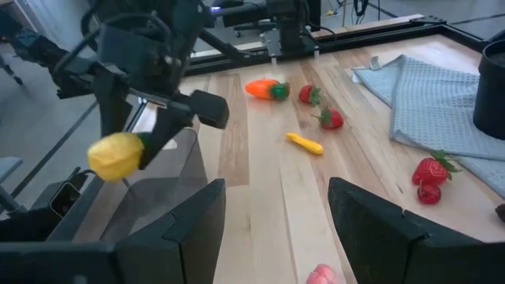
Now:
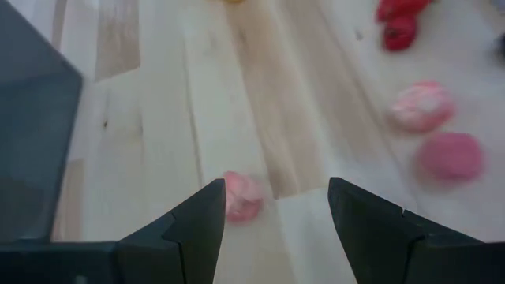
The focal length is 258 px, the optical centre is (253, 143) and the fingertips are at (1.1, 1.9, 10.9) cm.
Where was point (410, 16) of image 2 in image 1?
[435, 186]
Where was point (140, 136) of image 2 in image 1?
[248, 231]
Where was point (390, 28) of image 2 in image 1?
[423, 190]
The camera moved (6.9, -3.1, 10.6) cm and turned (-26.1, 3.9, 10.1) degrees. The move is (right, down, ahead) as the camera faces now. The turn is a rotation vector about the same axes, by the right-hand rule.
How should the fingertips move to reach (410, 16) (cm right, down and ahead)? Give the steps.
Match in image 1: (435, 186)
Lens distortion: small
With the camera's turn undone = (435, 186) rotated by (26.1, -3.9, -10.1) degrees = (413, 35)
Disparity in y = 35 - 16 = 19 px
Pixels from centre = 35 - 143 = -108 px
Depth = (focal length * move down - pixels from centre * move ahead) / disparity = (258 * (-3.1) - (-108) * 10.6) / 19 = (-799.8 - (-1144.8)) / 19 = 345 / 19 = 18.2 cm
Right of the camera ~ 11.3 cm
Down from the camera ~ -9.0 cm
Offset = (right, down, depth) - fingertips = (11.3, -9.0, 18.2) - (1.1, 1.9, 10.9) = (10.2, -10.9, 7.3) cm
If I closed now, would that point be between the fingertips? no
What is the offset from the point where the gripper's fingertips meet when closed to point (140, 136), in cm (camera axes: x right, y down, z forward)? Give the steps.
Match in image 1: (248, 231)
Lens distortion: small
With the camera's turn undone = (248, 231) rotated by (26.1, -3.9, -10.1) degrees = (235, 112)
Disparity in x = 235 - 140 = 95 px
Pixels from centre = 235 - 253 = -18 px
Depth = (focal length * move right - pixels from centre * move ahead) / disparity = (258 * 6.9 - (-18) * 10.6) / 95 = (1780.2 - (-190.8)) / 95 = 1971 / 95 = 20.7 cm
Right of the camera = (x - centre x) * depth / focal length = (140 - 253) * 20.7 / 258 = -9.1 cm
Down from the camera = (y - centre y) * depth / focal length = (136 - 143) * 20.7 / 258 = -0.6 cm
Offset = (right, down, depth) - fingertips = (-9.1, -0.6, 20.7) - (1.1, 1.9, 10.9) = (-10.2, -2.5, 9.8) cm
If I closed now, would that point be between the fingertips? no
